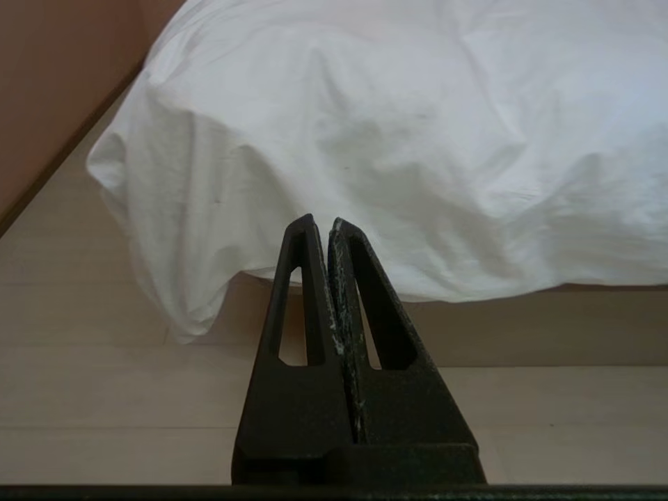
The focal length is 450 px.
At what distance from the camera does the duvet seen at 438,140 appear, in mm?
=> 509 mm
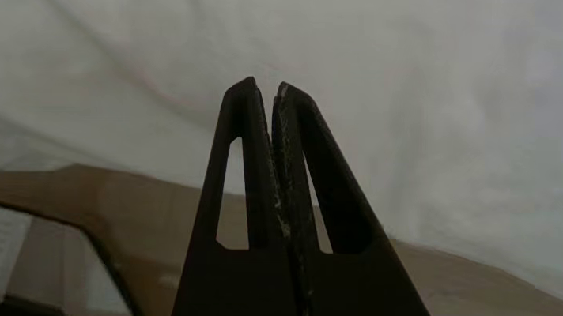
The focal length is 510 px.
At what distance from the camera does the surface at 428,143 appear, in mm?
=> 319 mm
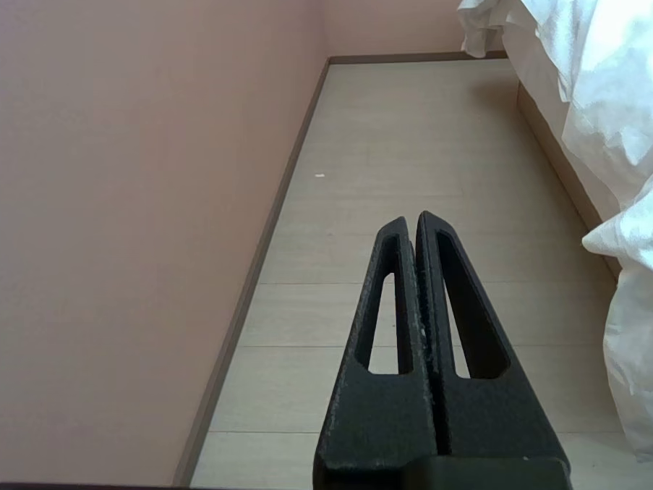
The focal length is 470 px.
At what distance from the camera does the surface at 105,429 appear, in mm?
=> 600 mm
